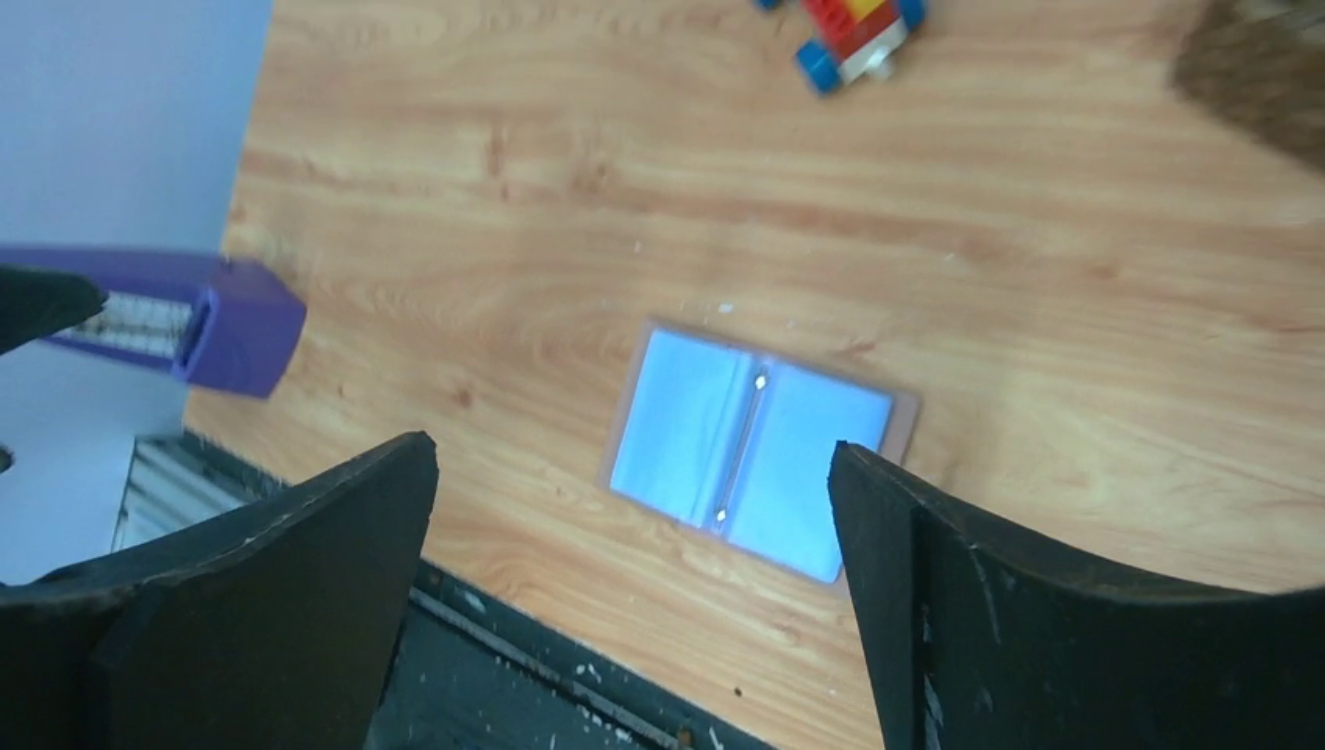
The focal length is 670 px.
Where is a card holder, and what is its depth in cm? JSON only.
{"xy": [733, 421], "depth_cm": 35.3}
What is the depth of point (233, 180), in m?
0.667
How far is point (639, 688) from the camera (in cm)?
38.0
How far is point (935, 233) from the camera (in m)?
0.319
